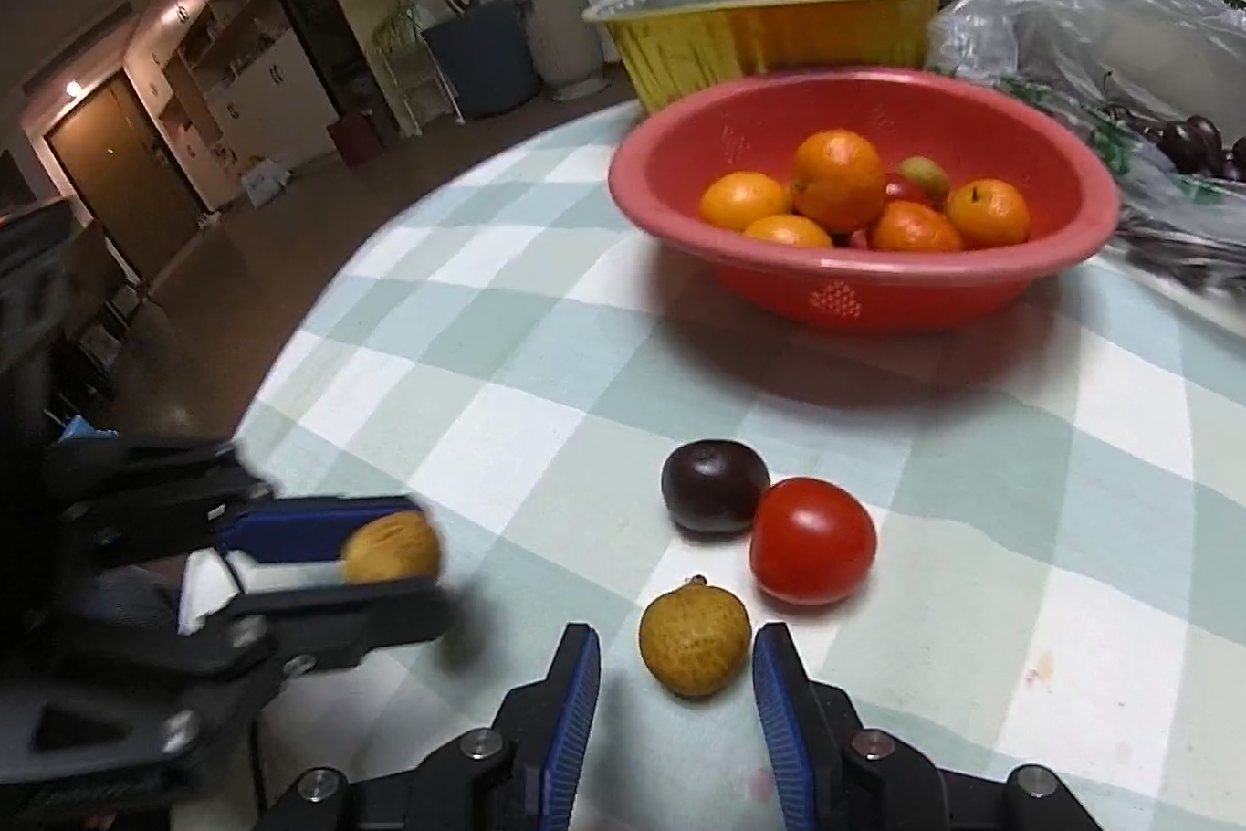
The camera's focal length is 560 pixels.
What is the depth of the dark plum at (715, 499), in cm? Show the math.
Physical span ≈ 2.8 cm
Edges: (715, 439), (715, 541)
Span in pixels = 541 − 439 = 102 px
Depth = focal length × physical span ÷ span in pixels = 560 × 2.8 ÷ 102 = 15.4 cm
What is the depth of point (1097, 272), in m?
0.18
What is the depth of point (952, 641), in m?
0.13
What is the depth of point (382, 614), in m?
0.11
